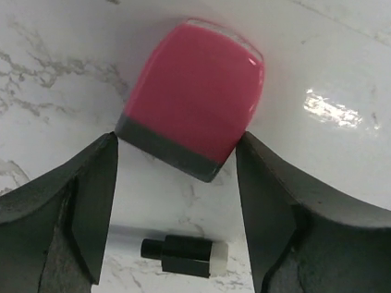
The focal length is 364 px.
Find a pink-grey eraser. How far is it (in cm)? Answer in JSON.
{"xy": [198, 95], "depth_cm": 12.8}
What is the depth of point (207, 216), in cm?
17.0
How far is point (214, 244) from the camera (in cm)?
17.2
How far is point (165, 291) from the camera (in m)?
0.192
